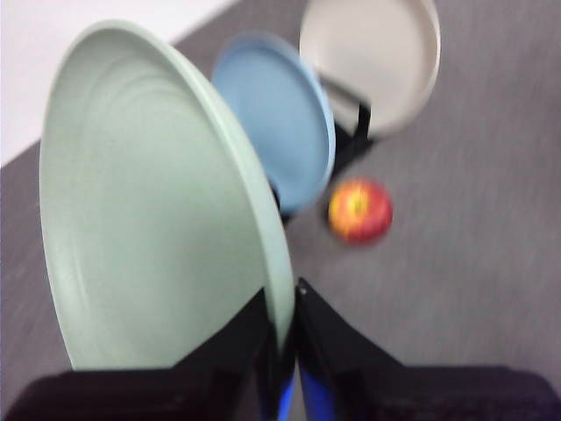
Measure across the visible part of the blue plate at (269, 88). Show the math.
Actual span ≈ 19.1 cm
Opposite edges: (241, 36), (322, 190)
Span in pixels = √((322 − 241)² + (190 − 36)²) = 174 px
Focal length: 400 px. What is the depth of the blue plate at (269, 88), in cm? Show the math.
Depth = focal length × actual span ÷ span in pixels = 400 × 19.1 ÷ 174 = 43.9 cm
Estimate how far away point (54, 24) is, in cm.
56.6
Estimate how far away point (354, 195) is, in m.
0.43
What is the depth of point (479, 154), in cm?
50.3
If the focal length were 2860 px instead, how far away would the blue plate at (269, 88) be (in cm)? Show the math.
Depth = focal length × actual span ÷ span in pixels = 2860 × 19.1 ÷ 174 = 313.9 cm
